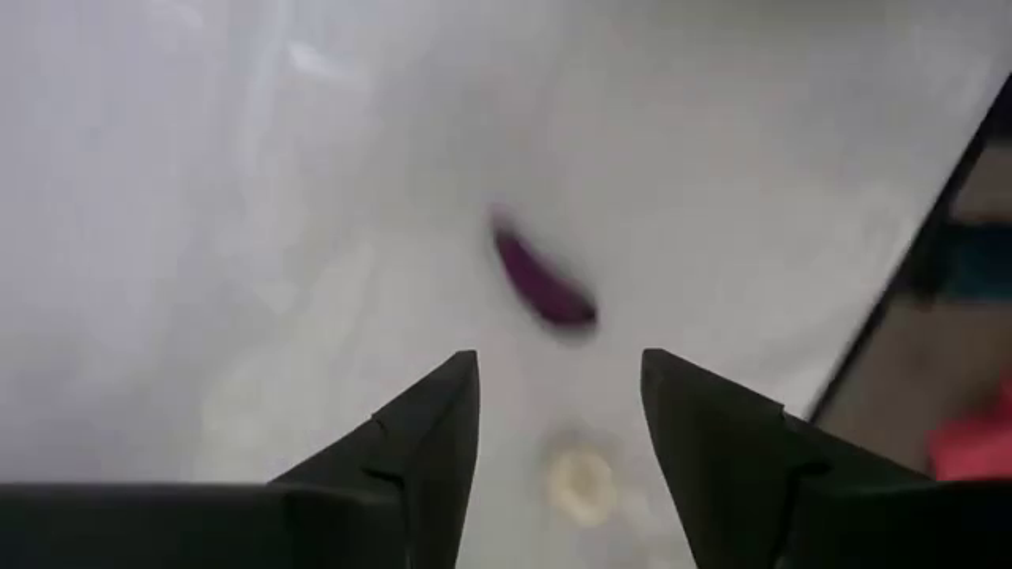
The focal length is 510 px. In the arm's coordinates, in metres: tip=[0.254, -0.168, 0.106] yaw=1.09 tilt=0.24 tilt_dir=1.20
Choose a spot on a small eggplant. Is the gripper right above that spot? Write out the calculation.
Small eggplant: pixel (543, 282)
Where the gripper would land: (475, 256)
Error right in the image ≈ 0.027 m
Error up in the image ≈ -0.012 m
Image right, in the arm's axes = (cos(yaw), sin(yaw)) = (cos(1.09), sin(1.09)) = (0.462, 0.887)
Image up, in the arm's axes = (-sin(yaw), cos(yaw)) = (-0.887, 0.462)
Move = error right × image right + error up × image up = 0.027 × (0.462, 0.887) + (-0.012) × (-0.887, 0.462) = (0.023, 0.018) m
Goal = tip + move = (0.254, -0.168) + (0.023, 0.018) = (0.277, -0.150) m
Length of the move = √(0.023² + 0.018²) = 0.029 m
Lined up (within 0.02 m)? 0.029 ≥ 0.02, so no
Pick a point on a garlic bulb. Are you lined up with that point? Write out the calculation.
Garlic bulb: pixel (579, 484)
Where the gripper would land: (475, 256)
Error right in the image ≈ 0.050 m
Error up in the image ≈ -0.123 m
Image right, in the arm's axes = (cos(yaw), sin(yaw)) = (cos(1.09), sin(1.09)) = (0.462, 0.887)
Image up, in the arm's axes = (-sin(yaw), cos(yaw)) = (-0.887, 0.462)
Move = error right × image right + error up × image up = 0.050 × (0.462, 0.887) + (-0.123) × (-0.887, 0.462) = (0.132, -0.012) m
Goal = tip + move = (0.254, -0.168) + (0.132, -0.012) = (0.386, -0.180) m
Length of the move = √(0.132² + (-0.012)²) = 0.133 m
Lined up (within 0.02 m)? 0.133 ≥ 0.02, so no
